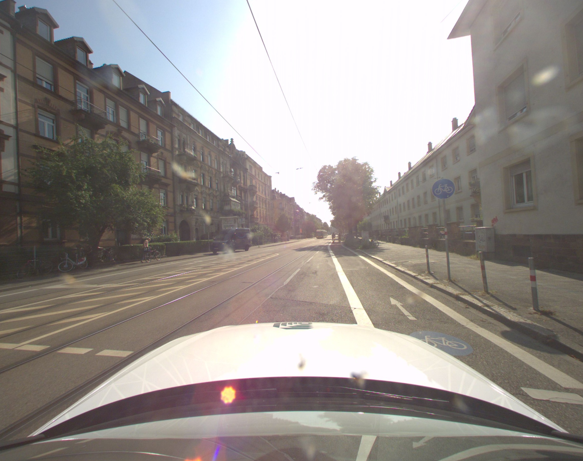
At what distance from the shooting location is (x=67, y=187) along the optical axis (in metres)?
13.5

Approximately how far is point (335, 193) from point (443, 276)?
29489mm

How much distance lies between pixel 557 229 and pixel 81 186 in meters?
21.4

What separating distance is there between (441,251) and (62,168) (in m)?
22.3

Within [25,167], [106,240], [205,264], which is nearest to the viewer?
[205,264]

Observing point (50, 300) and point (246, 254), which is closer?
point (50, 300)

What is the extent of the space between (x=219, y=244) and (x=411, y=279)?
20.0 m

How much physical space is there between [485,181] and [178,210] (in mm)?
30467

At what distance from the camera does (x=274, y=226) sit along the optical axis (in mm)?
77658

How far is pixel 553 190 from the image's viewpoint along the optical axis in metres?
6.98

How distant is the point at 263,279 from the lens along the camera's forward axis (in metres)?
8.39

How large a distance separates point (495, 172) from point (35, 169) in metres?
26.3

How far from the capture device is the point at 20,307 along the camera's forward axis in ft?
19.4

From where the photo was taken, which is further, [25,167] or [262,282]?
[25,167]

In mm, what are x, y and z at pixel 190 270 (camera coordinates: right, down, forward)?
(-4960, 1962, 11686)

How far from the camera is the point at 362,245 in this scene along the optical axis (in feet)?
70.3

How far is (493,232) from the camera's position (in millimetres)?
9551

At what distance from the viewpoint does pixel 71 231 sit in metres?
18.1

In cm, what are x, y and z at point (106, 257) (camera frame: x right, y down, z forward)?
(-1240, 180, 1587)

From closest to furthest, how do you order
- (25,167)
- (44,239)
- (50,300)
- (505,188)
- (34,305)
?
1. (34,305)
2. (50,300)
3. (505,188)
4. (25,167)
5. (44,239)

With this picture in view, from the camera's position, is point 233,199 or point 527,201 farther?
point 233,199

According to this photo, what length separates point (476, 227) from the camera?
10.2 m

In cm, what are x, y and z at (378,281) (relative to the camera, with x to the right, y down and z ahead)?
(264, 154, 734)
